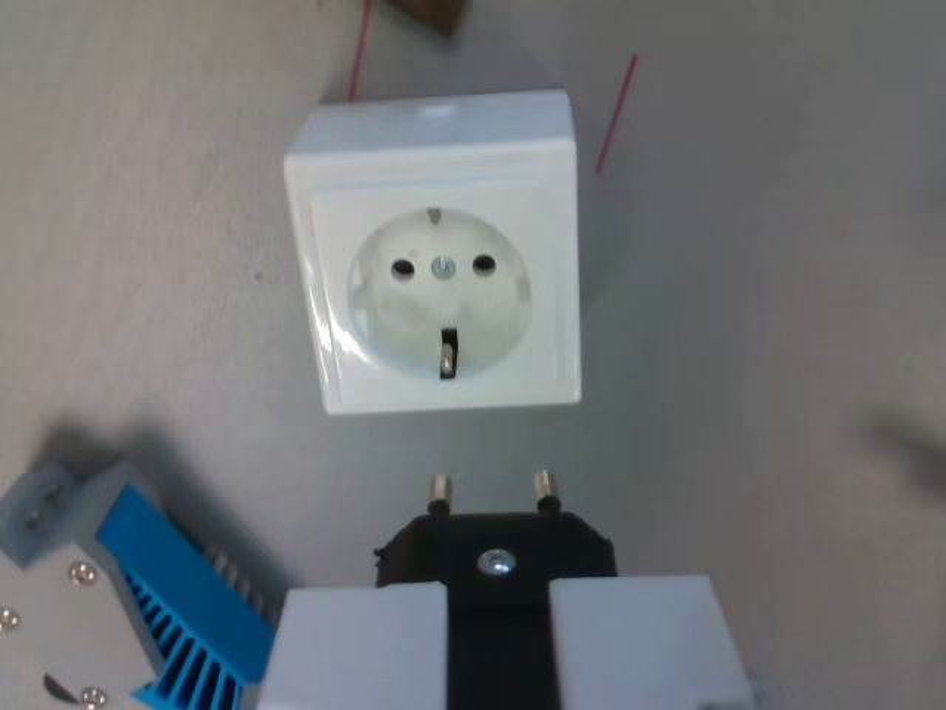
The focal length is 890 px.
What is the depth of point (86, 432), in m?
0.27
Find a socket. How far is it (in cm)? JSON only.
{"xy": [435, 213], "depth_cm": 18.8}
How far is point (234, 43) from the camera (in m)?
0.22
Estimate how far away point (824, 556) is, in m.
0.28
